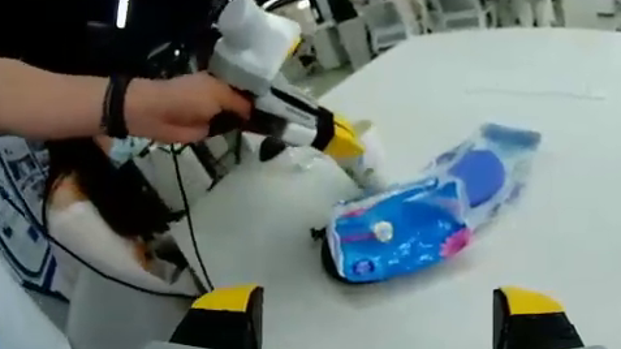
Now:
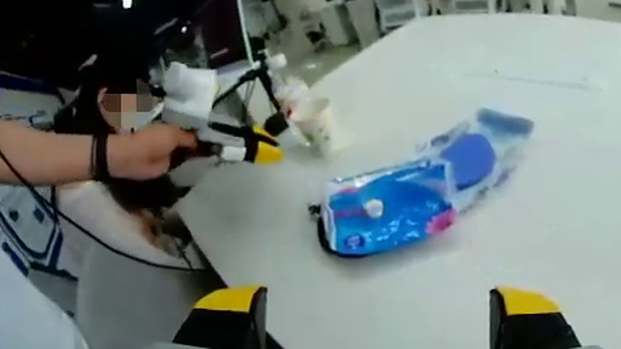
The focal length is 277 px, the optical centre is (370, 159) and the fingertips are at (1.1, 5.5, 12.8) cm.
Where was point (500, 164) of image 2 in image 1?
[510, 179]
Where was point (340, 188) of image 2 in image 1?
[345, 211]
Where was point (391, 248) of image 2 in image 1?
[403, 272]
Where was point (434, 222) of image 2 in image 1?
[448, 243]
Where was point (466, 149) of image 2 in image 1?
[475, 165]
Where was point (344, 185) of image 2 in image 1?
[349, 208]
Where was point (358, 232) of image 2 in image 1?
[367, 257]
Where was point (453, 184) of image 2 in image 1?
[466, 202]
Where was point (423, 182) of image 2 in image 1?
[434, 202]
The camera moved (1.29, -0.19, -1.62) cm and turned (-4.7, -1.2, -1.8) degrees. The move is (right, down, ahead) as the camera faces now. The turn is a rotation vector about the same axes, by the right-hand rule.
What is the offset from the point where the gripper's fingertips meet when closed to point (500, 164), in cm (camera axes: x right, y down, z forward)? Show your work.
Same point in image 1: (510, 179)
Lens distortion: too large to triangulate
Depth ≈ 31.1 cm
Right of the camera ≈ 15.8 cm
Down from the camera ≈ 0.6 cm
Offset = (right, down, depth) − fingertips = (15.8, 0.6, 31.1) − (1.1, 5.5, 12.8) = (14.7, -4.9, 18.3) cm
Would closing now pinch that exact spot? no
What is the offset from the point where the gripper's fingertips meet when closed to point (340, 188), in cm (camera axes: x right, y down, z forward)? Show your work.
Same point in image 1: (345, 211)
Lens distortion: small
Corrected for the turn = (345, 211) rotated by (4.7, 1.2, 1.8) degrees = (350, 187)
Parallax in x = 350 − 340 = 10 px
Pixels from centre = 350 − 370 = -20 px
Depth = (focal length × move right − pixels from centre × move ahead) / parallax = (277 × 1.29 − (-20) × (-1.62)) / 10 = (357.33 − 32.4) / 10 = 324.93 / 10 = 32.5 cm
Right of the camera = (x − centre x) × depth / focal length = (340 − 370) × 32.5 / 277 = -3.5 cm
Down from the camera = (y − centre y) × depth / focal length = (188 − 159) × 32.5 / 277 = 3.4 cm
Offset = (right, down, depth) − fingertips = (-3.5, 3.4, 32.5) − (1.1, 5.5, 12.8) = (-4.6, -2.1, 19.7) cm
Would closing now pinch that exact spot? no
